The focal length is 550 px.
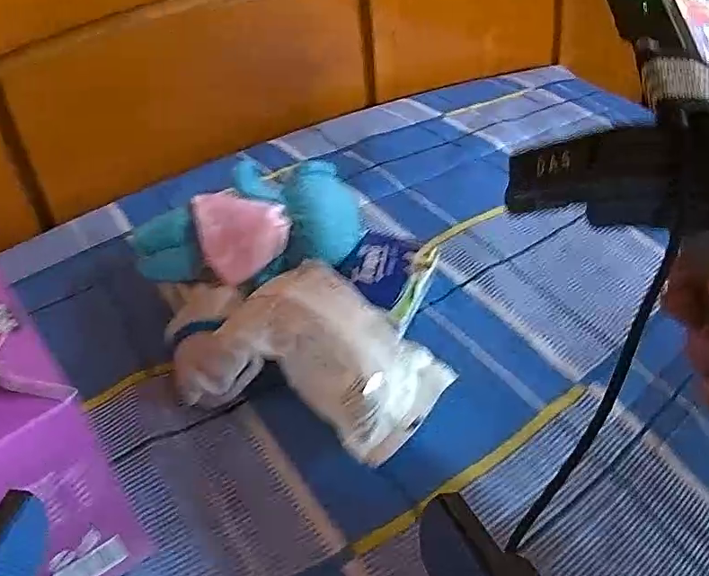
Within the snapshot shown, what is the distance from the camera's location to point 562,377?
0.309 m

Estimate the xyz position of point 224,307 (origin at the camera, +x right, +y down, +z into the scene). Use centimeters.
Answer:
(-7.2, 1.1, 29.9)

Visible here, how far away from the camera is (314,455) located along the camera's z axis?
0.273m

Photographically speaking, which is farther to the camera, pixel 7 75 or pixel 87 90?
pixel 87 90

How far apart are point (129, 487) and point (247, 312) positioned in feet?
0.367

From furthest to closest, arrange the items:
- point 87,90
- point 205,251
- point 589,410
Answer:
point 87,90 → point 205,251 → point 589,410

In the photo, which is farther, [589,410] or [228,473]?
[589,410]

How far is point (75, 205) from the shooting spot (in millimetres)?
468

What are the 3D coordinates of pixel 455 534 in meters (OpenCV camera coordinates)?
(0.021, 0.045, 0.095)

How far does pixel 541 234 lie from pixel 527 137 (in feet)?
0.564

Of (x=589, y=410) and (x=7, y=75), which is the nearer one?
(x=589, y=410)

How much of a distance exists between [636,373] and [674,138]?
7.76 inches

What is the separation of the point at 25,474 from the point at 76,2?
0.392 meters

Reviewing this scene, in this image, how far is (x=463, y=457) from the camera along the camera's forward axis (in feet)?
0.888

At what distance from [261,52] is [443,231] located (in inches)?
10.14

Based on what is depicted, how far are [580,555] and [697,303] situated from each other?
0.128m

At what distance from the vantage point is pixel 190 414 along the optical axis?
0.951ft

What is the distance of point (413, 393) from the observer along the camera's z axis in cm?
28.6

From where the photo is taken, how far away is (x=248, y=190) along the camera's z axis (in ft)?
1.130

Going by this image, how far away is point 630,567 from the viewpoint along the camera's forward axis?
21.7cm

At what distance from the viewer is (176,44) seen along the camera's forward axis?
449mm

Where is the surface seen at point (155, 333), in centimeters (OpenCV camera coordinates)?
(-12.7, 2.9, 33.7)

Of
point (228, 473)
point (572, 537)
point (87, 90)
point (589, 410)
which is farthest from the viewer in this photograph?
point (87, 90)
